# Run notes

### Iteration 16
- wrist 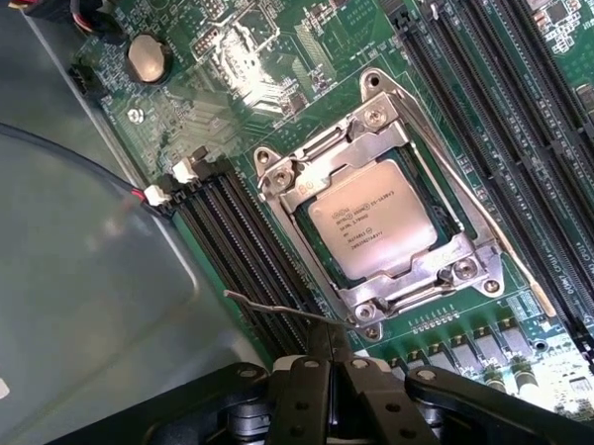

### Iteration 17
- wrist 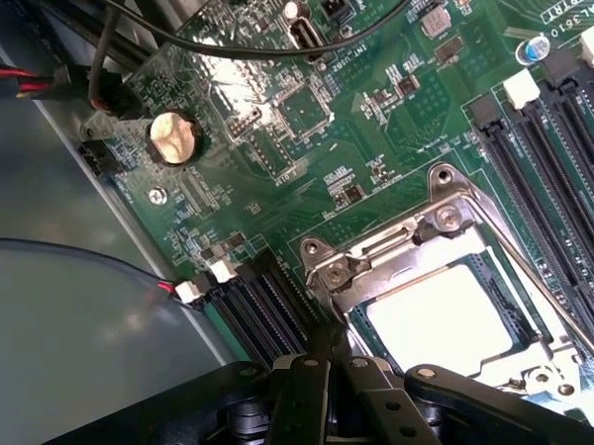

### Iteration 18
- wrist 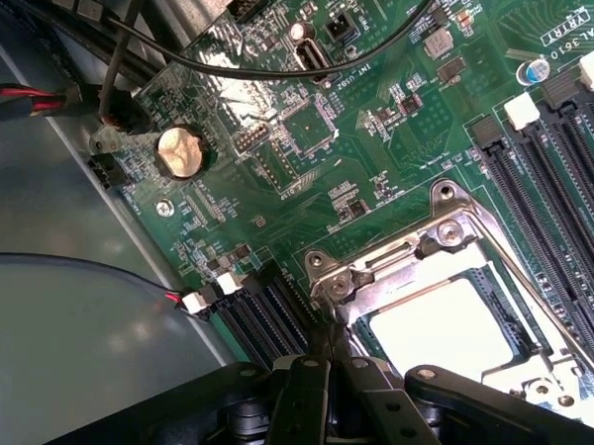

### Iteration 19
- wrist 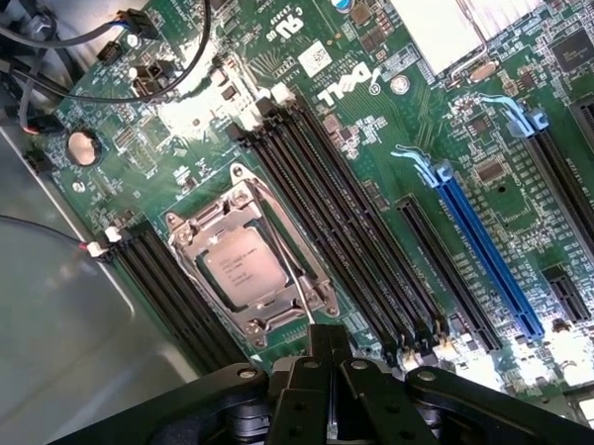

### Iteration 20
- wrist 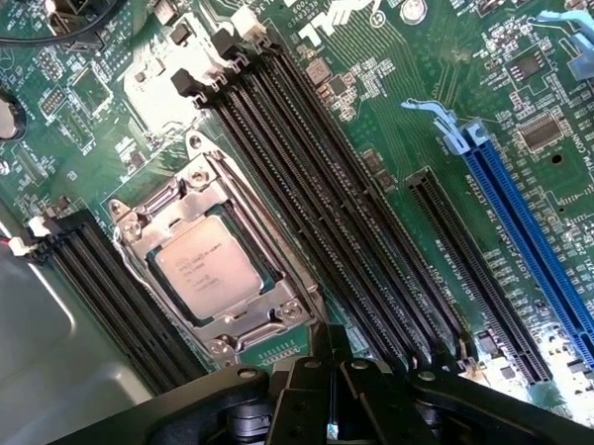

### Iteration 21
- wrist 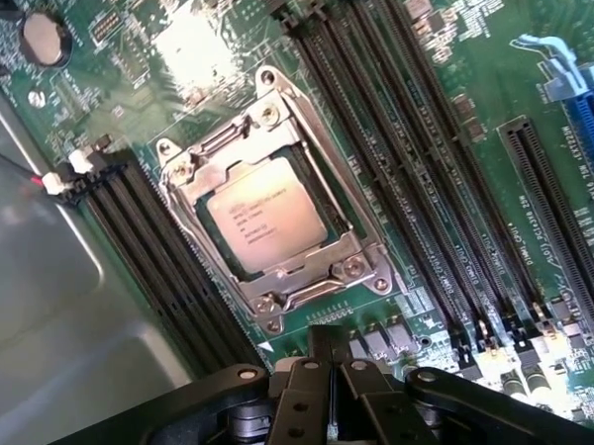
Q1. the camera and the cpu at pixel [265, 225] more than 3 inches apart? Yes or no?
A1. yes

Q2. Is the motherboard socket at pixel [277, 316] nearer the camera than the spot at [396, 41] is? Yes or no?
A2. no

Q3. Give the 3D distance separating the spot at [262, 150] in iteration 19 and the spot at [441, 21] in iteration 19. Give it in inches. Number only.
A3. 3.9

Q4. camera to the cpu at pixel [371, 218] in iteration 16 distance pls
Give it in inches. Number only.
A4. 6.3

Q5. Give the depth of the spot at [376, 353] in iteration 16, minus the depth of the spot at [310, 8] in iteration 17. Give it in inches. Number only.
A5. 2.1

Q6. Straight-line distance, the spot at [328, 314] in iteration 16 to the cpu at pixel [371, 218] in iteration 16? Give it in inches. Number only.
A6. 2.2

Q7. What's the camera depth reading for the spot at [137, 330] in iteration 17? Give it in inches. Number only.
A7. 5.9

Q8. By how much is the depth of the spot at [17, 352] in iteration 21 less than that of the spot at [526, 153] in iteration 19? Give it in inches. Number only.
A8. 1.0

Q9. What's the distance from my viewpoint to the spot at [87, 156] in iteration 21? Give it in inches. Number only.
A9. 6.4

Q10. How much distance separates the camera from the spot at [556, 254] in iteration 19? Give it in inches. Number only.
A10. 7.1

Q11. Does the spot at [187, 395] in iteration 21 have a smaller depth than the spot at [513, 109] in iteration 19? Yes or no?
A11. yes

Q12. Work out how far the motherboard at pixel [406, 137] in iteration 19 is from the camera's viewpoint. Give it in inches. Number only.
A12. 7.3

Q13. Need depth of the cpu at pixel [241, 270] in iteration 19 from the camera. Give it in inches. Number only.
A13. 8.9

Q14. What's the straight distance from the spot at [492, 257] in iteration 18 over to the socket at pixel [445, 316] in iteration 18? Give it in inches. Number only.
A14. 1.1

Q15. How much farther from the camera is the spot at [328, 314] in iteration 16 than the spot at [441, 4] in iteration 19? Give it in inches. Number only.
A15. 1.2

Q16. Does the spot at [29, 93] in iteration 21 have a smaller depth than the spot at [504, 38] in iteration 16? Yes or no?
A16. no

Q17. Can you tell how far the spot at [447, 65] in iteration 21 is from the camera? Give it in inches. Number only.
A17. 5.3

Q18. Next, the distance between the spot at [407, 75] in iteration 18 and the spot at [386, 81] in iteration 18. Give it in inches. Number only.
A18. 0.3

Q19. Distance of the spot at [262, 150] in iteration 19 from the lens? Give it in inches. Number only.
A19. 8.0

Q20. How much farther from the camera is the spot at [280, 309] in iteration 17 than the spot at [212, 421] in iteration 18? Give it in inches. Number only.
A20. 2.9

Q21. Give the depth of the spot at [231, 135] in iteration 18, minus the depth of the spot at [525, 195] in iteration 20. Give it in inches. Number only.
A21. 0.9

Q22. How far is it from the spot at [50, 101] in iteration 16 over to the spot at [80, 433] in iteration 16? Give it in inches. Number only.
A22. 6.2

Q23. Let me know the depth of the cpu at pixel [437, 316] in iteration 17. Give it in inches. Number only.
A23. 5.6

